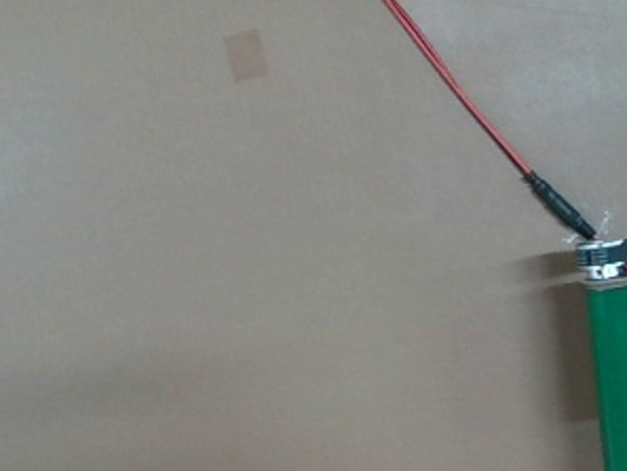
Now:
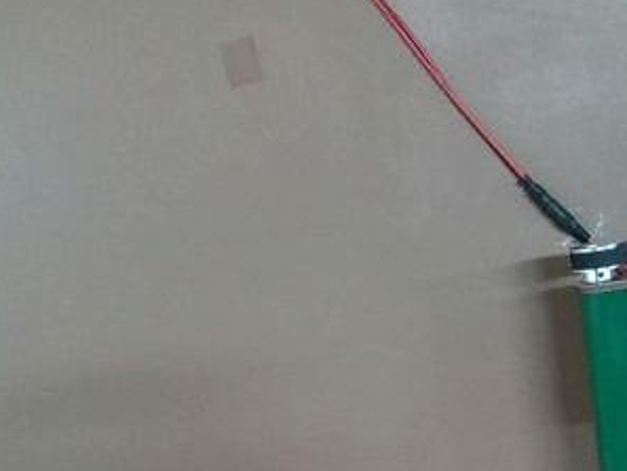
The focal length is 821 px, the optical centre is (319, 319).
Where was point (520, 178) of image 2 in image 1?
[526, 174]
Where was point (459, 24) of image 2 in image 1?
[465, 18]
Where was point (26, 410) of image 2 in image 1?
[27, 405]
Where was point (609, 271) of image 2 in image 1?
[615, 268]
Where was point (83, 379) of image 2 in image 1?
[85, 373]
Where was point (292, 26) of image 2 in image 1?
[297, 19]
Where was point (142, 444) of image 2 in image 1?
[144, 439]
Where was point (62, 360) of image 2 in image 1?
[64, 354]
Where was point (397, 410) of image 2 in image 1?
[401, 407]
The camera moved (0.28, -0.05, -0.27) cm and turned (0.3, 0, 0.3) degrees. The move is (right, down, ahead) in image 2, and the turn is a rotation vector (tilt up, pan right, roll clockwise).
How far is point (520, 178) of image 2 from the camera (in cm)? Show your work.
In image 1: (526, 174)
Lens distortion: small
With the camera's turn undone = (526, 174) rotated by (-0.3, 0, -0.3) degrees = (525, 177)
Parallax in x = 525 - 520 = 5 px, too small to triangulate
Depth ~ 53.9 cm
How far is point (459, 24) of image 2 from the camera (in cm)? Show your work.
In image 1: (465, 18)
Lens distortion: small
With the camera's turn undone = (465, 18) rotated by (-0.3, 0, -0.3) degrees = (463, 22)
Parallax in x = 463 - 459 = 4 px, too small to triangulate
Depth ~ 52.8 cm
